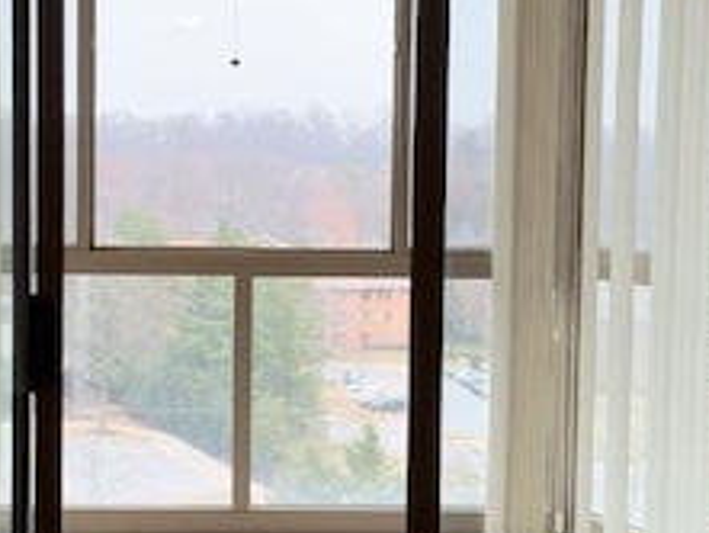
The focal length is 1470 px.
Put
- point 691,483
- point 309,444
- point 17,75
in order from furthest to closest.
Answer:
1. point 309,444
2. point 691,483
3. point 17,75

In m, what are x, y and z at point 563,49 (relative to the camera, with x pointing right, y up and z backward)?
(0.48, 0.50, -3.41)

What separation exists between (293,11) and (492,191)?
7.29 feet

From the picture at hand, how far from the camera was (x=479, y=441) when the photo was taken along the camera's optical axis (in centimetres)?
334

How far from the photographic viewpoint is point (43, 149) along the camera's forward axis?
302cm

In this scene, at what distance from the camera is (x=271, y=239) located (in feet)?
18.2

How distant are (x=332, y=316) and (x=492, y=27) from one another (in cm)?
254

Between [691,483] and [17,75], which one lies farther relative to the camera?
[691,483]

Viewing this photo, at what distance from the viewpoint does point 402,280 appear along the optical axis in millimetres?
5586

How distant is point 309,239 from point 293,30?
0.78 m

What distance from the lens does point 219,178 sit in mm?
5516

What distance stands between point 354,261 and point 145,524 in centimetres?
127

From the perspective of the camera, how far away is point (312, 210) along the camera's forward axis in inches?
218

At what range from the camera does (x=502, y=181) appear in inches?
136

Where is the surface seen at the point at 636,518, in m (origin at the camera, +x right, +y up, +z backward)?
(0.67, -0.60, -3.52)

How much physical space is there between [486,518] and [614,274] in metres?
0.71

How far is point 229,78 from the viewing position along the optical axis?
5455 millimetres

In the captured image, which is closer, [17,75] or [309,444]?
[17,75]

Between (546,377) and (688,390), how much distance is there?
0.34 metres

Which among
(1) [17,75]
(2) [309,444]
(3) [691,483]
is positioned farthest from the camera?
(2) [309,444]

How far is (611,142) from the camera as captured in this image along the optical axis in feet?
11.7

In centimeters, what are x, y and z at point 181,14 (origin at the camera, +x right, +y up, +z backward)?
(-64, 93, -542)
